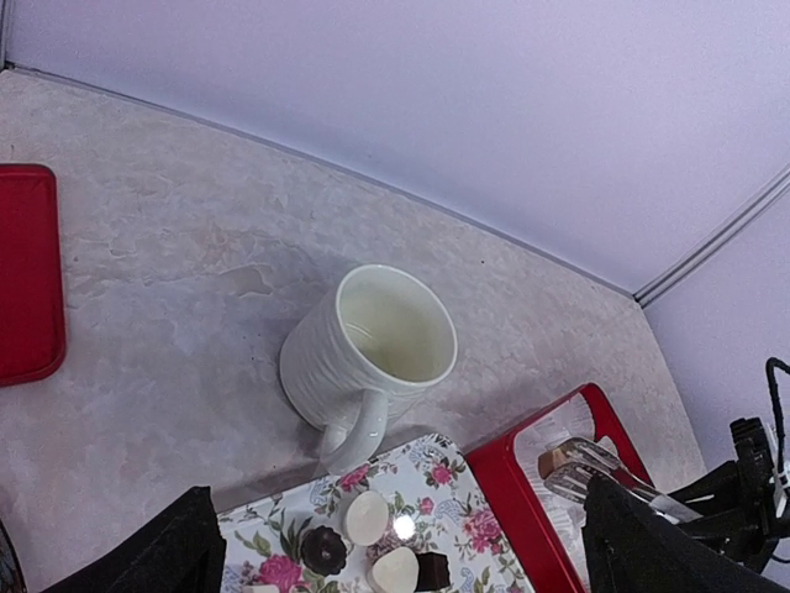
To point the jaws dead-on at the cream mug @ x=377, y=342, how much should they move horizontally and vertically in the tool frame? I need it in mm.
To center the cream mug @ x=377, y=342 on the tool axis, the gripper moves 14 mm left and 88 mm down.

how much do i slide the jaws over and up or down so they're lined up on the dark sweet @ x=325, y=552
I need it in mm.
Needs 42 mm left and 141 mm down to point at the dark sweet @ x=325, y=552.

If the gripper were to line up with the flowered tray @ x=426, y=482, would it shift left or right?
Right!

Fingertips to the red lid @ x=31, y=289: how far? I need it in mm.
The fingertips are 275 mm from the red lid @ x=31, y=289.

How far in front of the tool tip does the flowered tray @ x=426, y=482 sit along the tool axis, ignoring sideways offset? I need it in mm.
153 mm forward.

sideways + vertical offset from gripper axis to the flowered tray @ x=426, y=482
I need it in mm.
Aligning the claw with the flowered tray @ x=426, y=482 in the gripper's own frame takes 22 mm right and 172 mm down.

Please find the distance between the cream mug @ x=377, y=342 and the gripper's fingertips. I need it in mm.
Roughly 235 mm.

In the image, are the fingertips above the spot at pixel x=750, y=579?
Yes.

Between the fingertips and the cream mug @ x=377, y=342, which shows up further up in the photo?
The cream mug @ x=377, y=342 is further up in the photo.

